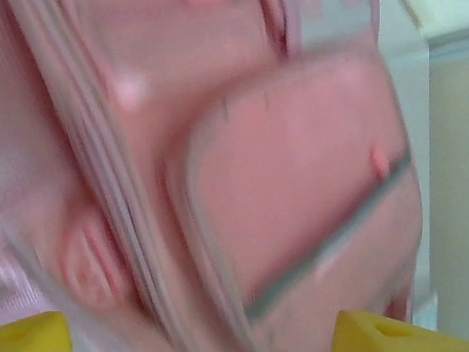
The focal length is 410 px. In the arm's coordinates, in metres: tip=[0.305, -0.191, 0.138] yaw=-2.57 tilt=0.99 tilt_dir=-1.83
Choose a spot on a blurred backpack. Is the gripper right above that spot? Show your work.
Blurred backpack: pixel (278, 169)
Where the gripper would land: (53, 299)
Offset right in the image ≈ 0.111 m
Offset up in the image ≈ 0.053 m
Image right, in the arm's axes = (cos(yaw), sin(yaw)) = (cos(-2.57), sin(-2.57)) = (-0.841, -0.541)
Image up, in the arm's axes = (-sin(yaw), cos(yaw)) = (0.541, -0.841)
Move = offset right · image right + offset up · image up = 0.111 · (-0.841, -0.541) + 0.053 · (0.541, -0.841) = (-0.065, -0.105) m
Goal = tip + move = (0.305, -0.191) + (-0.065, -0.105) = (0.240, -0.296) m
Length of the move = √((-0.065)² + (-0.105)²) = 0.123 m
Lined up (within 0.02 m)? 0.123 ≥ 0.02, so no
